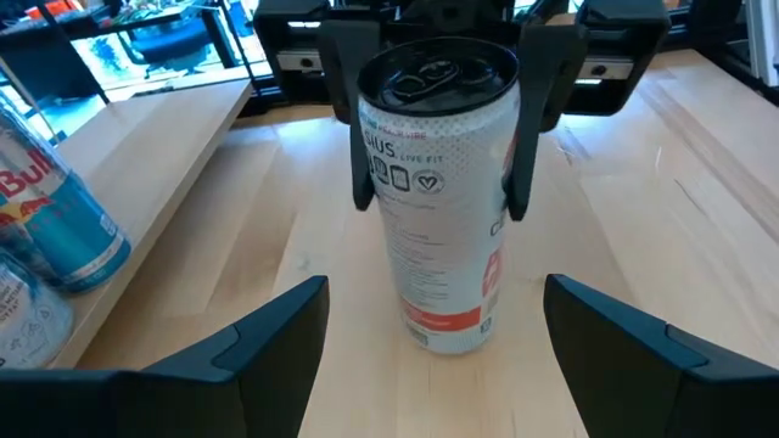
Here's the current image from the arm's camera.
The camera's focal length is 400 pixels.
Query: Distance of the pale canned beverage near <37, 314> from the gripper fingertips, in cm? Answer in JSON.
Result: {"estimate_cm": 21.4}
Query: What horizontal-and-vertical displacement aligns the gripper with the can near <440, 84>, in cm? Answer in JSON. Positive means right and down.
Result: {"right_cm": 0.5, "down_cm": -5.4}
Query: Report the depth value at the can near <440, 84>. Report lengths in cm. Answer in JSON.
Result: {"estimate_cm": 13.0}
